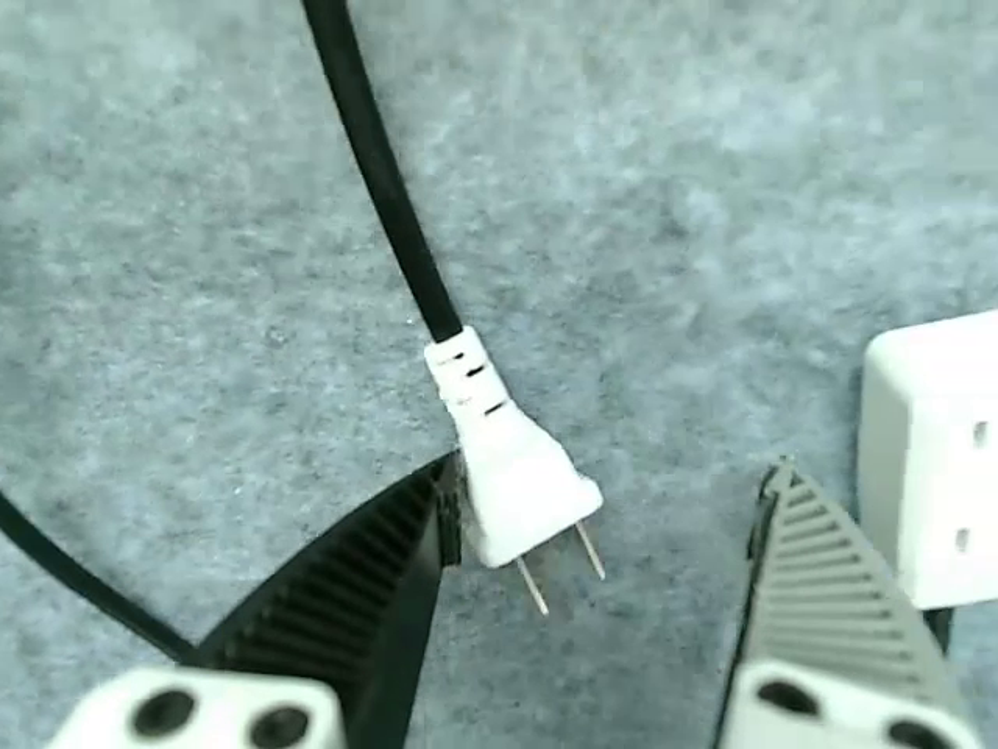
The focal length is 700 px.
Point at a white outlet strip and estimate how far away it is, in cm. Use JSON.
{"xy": [936, 459], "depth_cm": 10.6}
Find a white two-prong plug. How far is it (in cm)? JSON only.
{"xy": [515, 486], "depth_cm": 12.1}
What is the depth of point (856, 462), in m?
0.132
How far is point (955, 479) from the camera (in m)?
0.108
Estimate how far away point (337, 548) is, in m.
0.101
